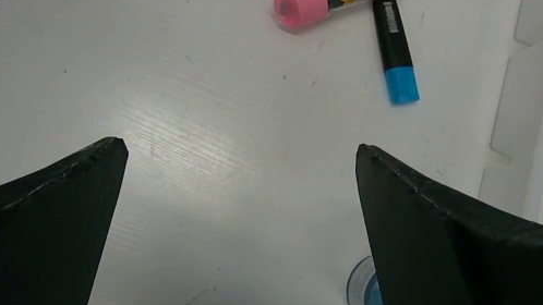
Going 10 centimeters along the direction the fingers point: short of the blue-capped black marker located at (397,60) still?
yes
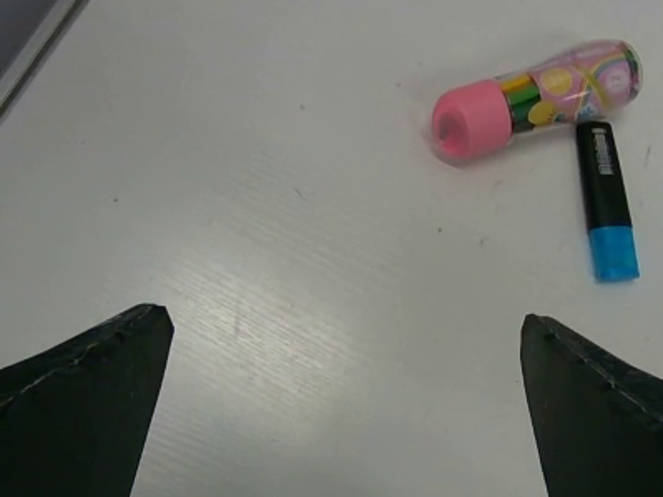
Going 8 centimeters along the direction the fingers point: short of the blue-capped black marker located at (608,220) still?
yes
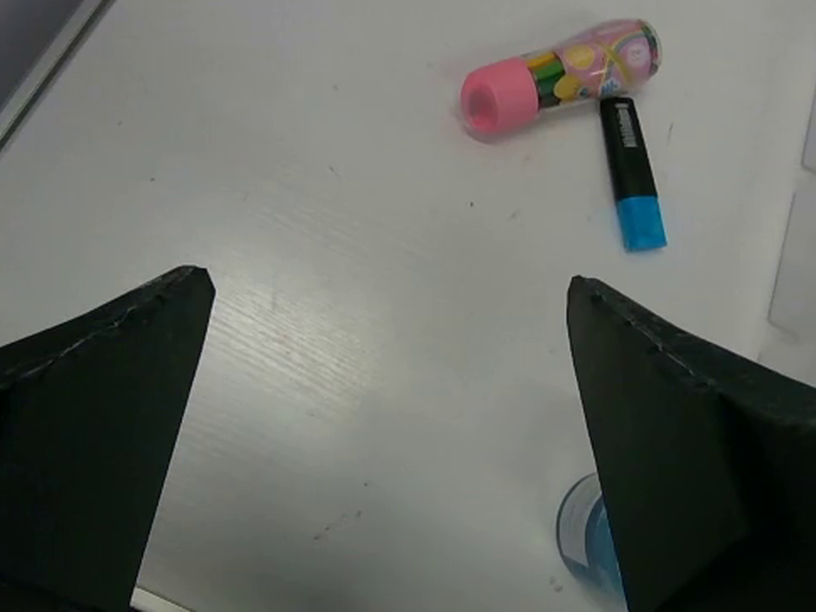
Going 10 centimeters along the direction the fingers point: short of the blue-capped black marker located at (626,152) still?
yes
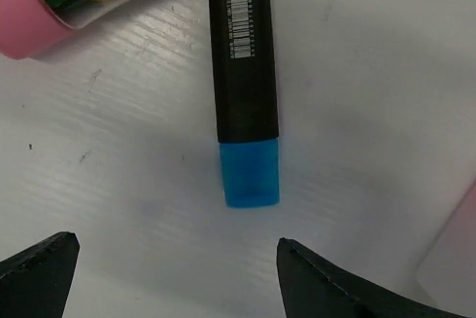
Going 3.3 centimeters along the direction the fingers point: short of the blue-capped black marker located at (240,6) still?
yes
